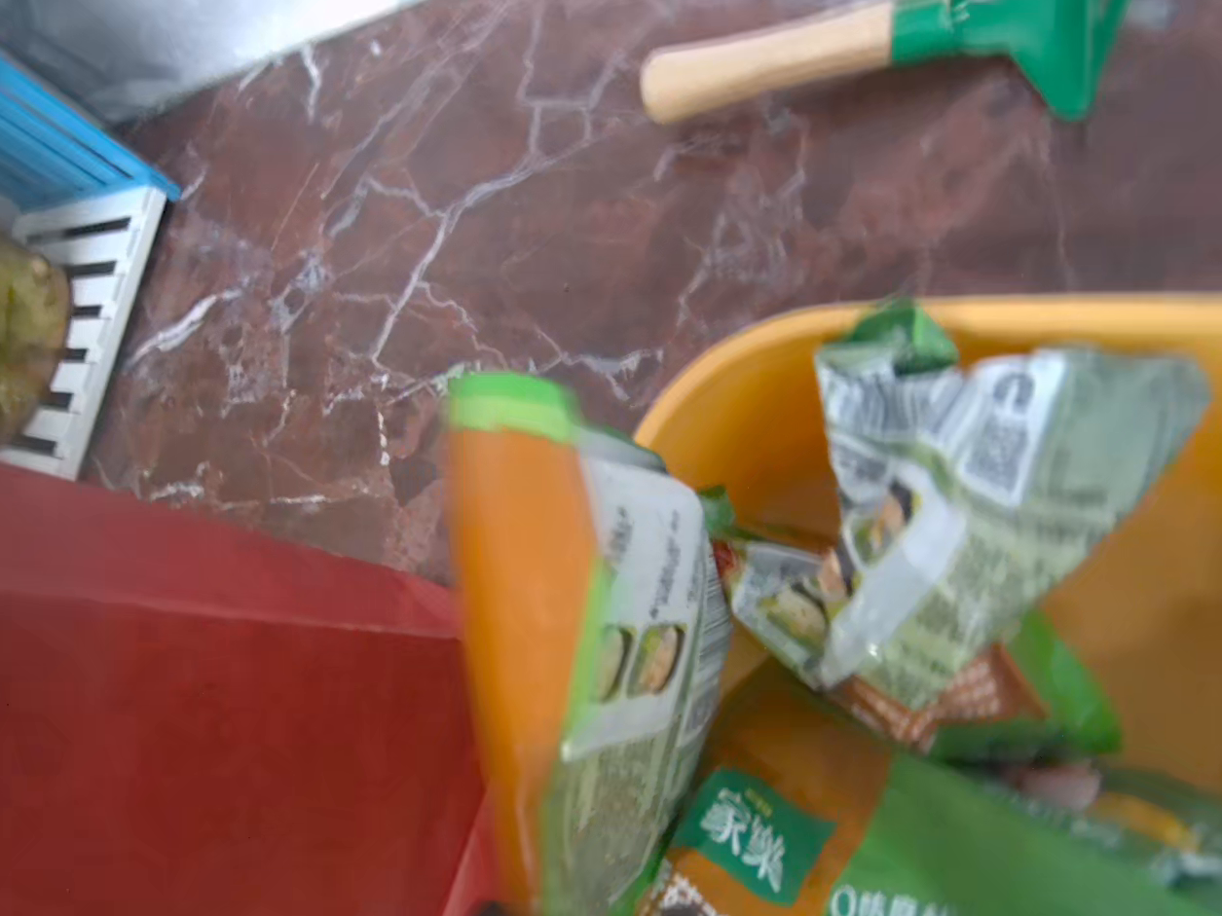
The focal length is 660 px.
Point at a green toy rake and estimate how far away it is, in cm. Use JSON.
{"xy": [1048, 20], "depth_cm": 20.5}
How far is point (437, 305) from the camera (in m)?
0.321
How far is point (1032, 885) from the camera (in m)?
0.116
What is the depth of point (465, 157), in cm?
33.3
